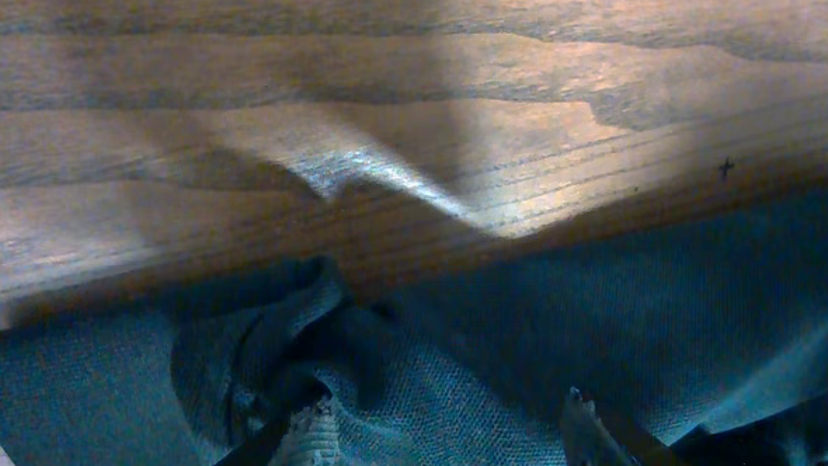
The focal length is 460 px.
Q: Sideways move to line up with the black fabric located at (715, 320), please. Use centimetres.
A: right by 7.5
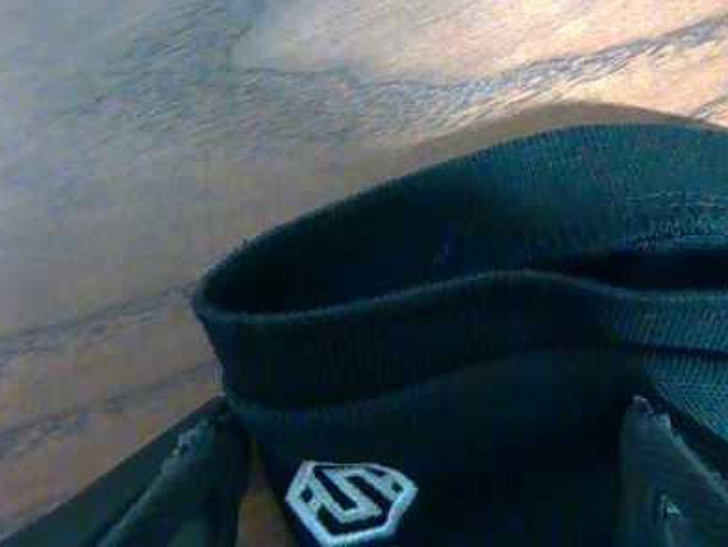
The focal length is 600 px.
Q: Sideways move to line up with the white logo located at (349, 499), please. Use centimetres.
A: left by 1.2
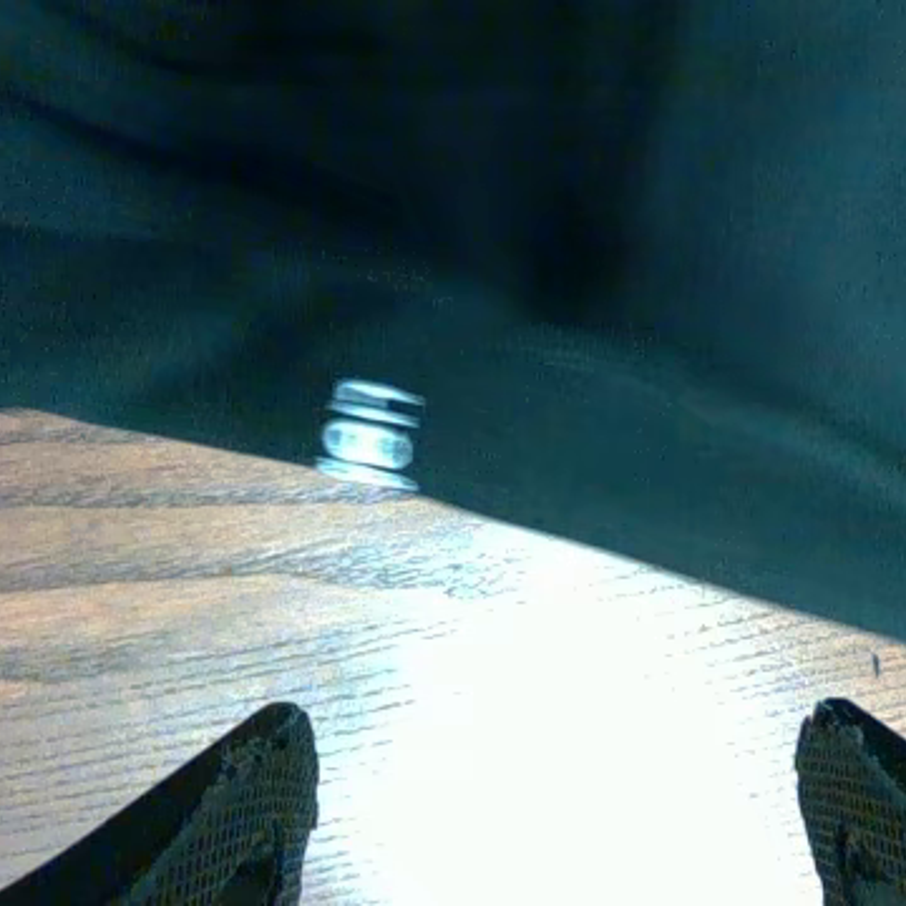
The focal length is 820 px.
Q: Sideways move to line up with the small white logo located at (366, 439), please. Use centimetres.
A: left by 3.8
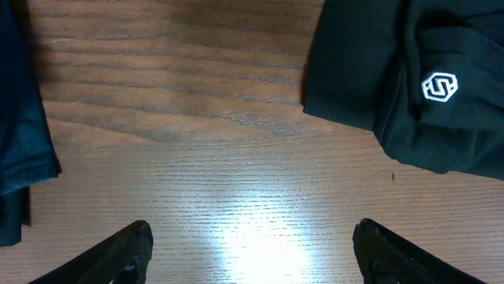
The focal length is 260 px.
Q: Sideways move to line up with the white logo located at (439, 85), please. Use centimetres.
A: right by 11.0
